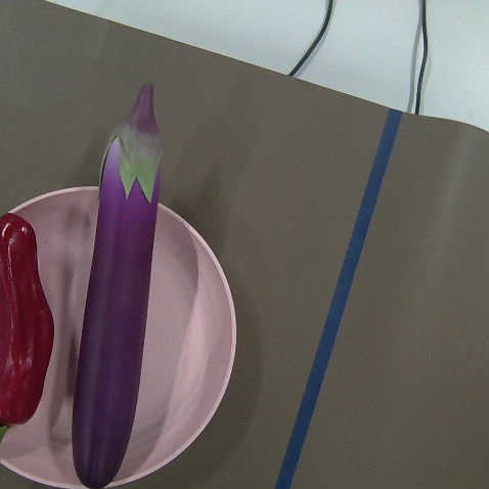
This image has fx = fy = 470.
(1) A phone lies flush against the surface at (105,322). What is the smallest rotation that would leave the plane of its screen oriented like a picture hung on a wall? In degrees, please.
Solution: 81
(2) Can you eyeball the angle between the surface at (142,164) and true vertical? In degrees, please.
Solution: 62
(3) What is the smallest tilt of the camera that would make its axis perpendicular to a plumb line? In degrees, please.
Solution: 84
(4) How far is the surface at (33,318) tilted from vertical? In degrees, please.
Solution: 41
